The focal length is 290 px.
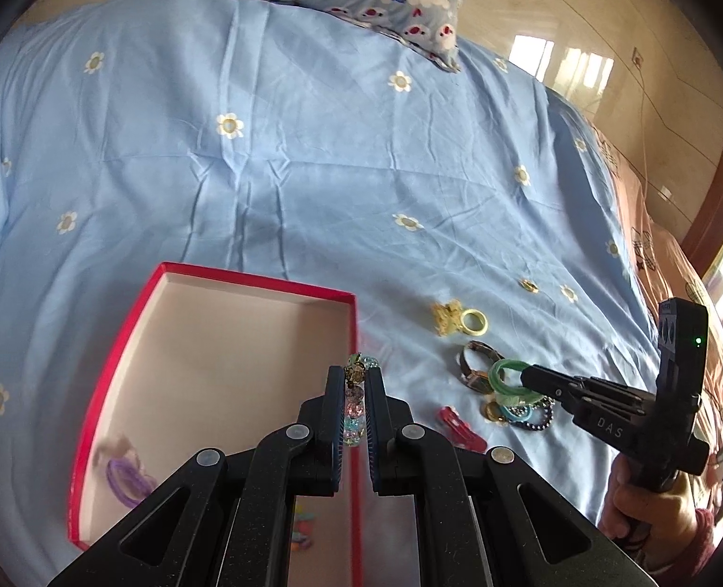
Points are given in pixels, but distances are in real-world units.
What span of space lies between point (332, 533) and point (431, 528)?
0.174 metres

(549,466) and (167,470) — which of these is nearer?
(167,470)

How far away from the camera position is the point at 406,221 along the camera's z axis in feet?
1.497

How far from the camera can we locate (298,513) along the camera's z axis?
16.3 cm

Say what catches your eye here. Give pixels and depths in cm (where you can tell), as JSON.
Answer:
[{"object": "red clip", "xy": [461, 428], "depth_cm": 23.1}, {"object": "red box", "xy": [253, 278], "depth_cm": 27.7}, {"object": "pastel beaded bracelet", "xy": [355, 407]}, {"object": "purple ring", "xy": [126, 478]}]

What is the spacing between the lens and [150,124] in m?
0.312

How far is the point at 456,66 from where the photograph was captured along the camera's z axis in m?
0.452

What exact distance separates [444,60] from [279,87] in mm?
338

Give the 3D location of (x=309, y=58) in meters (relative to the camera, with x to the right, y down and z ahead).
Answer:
(-0.085, -0.408, 0.377)

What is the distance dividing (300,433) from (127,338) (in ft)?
0.736

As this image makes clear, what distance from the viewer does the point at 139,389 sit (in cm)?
18.6

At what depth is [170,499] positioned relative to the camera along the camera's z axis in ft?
0.148

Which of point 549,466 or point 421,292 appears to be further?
point 421,292

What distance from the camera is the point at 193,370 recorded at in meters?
0.218

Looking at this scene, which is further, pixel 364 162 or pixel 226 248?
pixel 364 162

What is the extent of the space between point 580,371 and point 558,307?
4.48 inches

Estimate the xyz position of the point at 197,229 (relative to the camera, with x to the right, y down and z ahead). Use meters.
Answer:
(-0.234, -0.094, 0.366)

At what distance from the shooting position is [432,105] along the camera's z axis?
478mm
